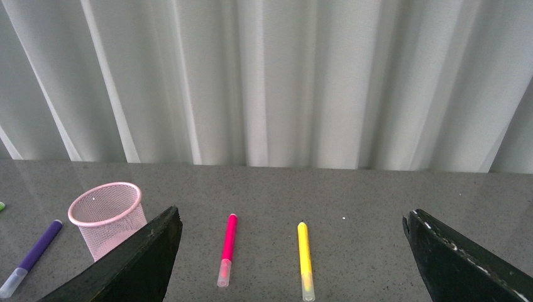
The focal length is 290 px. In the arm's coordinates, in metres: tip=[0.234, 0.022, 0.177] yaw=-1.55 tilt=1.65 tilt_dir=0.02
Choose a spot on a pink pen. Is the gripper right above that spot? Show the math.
Pink pen: pixel (222, 282)
Going straight down, the gripper lands: below the picture
Gap right in the picture ≈ -0.067 m
Gap up in the picture ≈ 0.191 m
Picture right, in the arm's axes = (cos(yaw), sin(yaw)) = (cos(-1.55), sin(-1.55)) = (0.021, -1.000)
Picture up, in the arm's axes = (-sin(yaw), cos(yaw)) = (1.000, 0.021)
Move = gap right * picture right + gap up * picture up = -0.067 * (0.021, -1.000) + 0.191 * (1.000, 0.021) = (0.190, 0.071) m
Goal = tip + move = (0.234, 0.022) + (0.190, 0.071) = (0.424, 0.093) m
Length of the move = sqrt(0.190^2 + 0.071^2) = 0.203 m
Lined up (within 0.02 m)? 0.203 >= 0.02, so no
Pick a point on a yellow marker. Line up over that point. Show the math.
Yellow marker: pixel (306, 270)
Going straight down, the gripper lands: below the picture
Gap right in the picture ≈ 0.046 m
Gap up in the picture ≈ 0.208 m
Picture right, in the arm's axes = (cos(yaw), sin(yaw)) = (cos(-1.55), sin(-1.55)) = (0.021, -1.000)
Picture up, in the arm's axes = (-sin(yaw), cos(yaw)) = (1.000, 0.021)
Move = gap right * picture right + gap up * picture up = 0.046 * (0.021, -1.000) + 0.208 * (1.000, 0.021) = (0.209, -0.042) m
Goal = tip + move = (0.234, 0.022) + (0.209, -0.042) = (0.443, -0.020) m
Length of the move = sqrt(0.209^2 + (-0.042)^2) = 0.213 m
Lined up before moving (within 0.02 m)? 0.213 >= 0.02, so no
